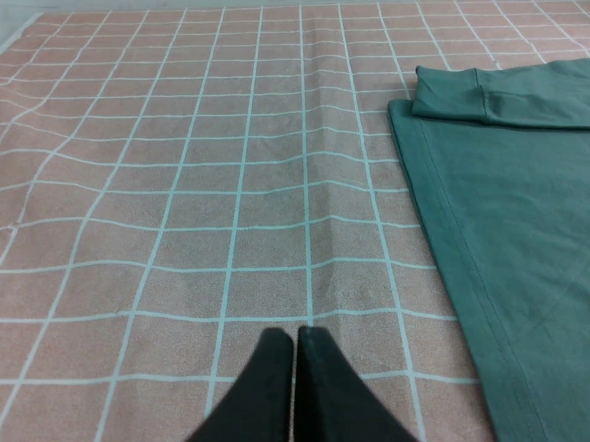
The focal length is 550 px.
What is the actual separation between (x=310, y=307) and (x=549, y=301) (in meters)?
0.127

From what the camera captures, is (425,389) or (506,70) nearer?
(425,389)

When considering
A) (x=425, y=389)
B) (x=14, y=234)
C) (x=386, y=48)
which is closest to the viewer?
(x=425, y=389)

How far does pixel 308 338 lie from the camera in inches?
4.25

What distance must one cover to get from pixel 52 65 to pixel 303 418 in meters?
0.581

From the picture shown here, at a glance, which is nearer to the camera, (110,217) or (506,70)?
(110,217)

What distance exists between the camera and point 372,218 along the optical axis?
0.361m

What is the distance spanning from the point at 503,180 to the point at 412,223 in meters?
0.081

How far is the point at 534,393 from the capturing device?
0.255 m

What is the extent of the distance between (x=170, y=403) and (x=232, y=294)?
7.4 cm

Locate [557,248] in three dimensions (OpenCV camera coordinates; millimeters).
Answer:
(155, 17, 334)

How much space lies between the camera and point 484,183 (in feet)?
1.272

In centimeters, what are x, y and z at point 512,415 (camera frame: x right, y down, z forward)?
(9.5, 8.6, 24.6)

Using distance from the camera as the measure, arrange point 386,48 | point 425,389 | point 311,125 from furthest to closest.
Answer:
point 386,48 > point 311,125 > point 425,389

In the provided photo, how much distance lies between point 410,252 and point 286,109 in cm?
21.0

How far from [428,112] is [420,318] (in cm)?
22.2

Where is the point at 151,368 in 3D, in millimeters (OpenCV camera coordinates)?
(-72, 74, 275)

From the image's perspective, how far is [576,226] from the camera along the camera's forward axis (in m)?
0.349

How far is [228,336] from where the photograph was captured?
0.290 metres

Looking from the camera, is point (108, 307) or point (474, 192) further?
point (474, 192)

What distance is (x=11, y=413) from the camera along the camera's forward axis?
0.257 meters

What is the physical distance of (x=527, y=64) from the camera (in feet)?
1.805

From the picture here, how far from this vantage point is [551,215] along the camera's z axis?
358 millimetres
